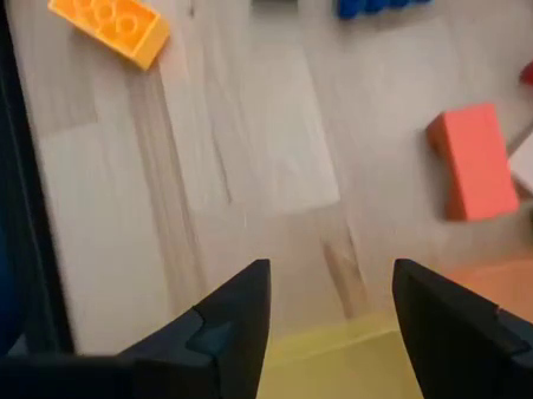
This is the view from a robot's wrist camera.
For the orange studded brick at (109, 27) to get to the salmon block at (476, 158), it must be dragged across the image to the right.
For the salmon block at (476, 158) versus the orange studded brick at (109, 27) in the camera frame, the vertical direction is down.
